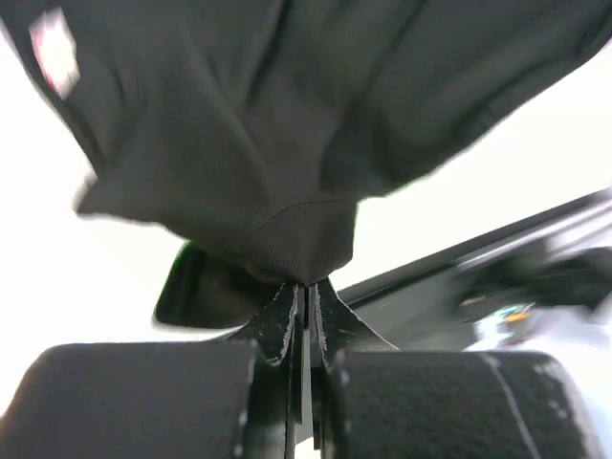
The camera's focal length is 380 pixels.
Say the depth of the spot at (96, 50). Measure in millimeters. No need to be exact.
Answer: 250 mm.
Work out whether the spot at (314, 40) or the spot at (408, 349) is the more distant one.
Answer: The spot at (408, 349).
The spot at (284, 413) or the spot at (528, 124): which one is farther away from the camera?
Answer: The spot at (528, 124).
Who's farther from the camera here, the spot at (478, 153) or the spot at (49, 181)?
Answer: The spot at (478, 153).
